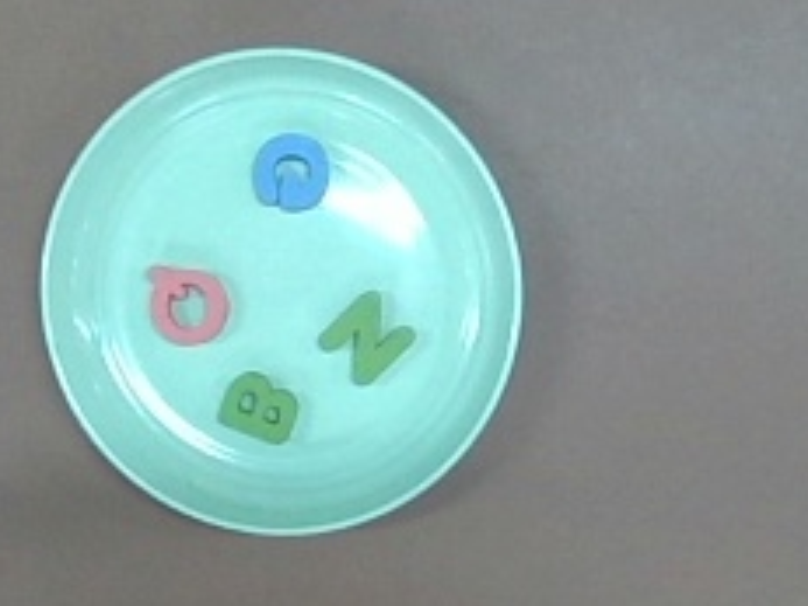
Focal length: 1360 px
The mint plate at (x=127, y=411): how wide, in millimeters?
199 mm
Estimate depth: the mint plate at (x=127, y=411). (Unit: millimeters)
577 mm
